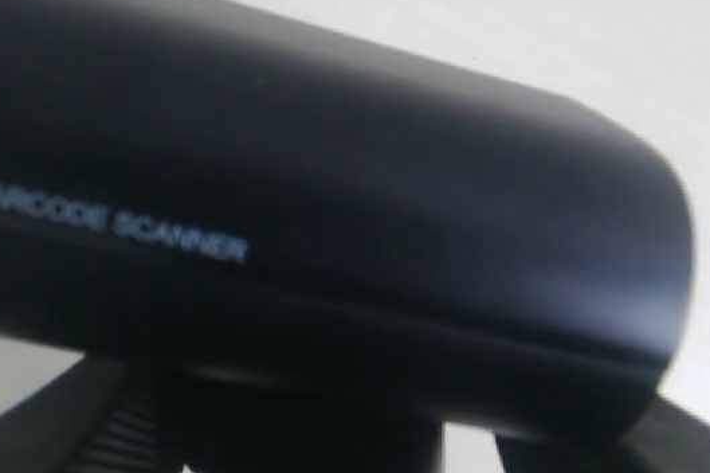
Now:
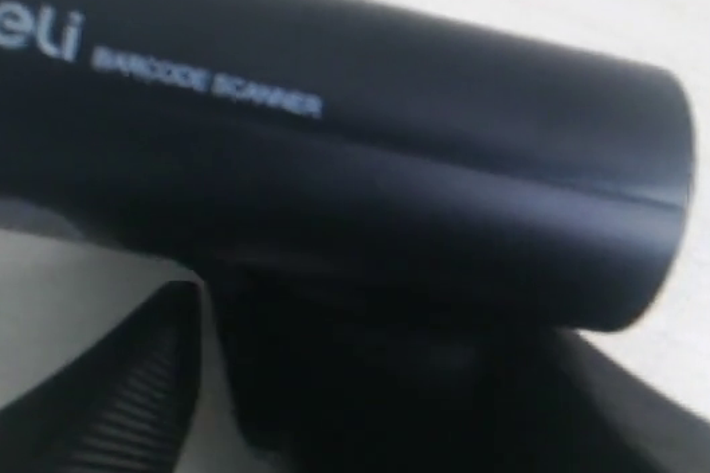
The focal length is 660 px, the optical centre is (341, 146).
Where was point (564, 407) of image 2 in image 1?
on the gripper
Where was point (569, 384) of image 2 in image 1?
on the gripper
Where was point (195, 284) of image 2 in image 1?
on the gripper
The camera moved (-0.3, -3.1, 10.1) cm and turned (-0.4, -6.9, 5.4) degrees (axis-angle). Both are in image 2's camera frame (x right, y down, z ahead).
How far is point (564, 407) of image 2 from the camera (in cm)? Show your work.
Same point in image 1: it moves with the camera, so can't triangulate
Depth by eye ≈ 8.6 cm
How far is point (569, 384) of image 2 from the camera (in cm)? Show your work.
Same point in image 1: it moves with the camera, so can't triangulate
Depth by eye ≈ 8.4 cm
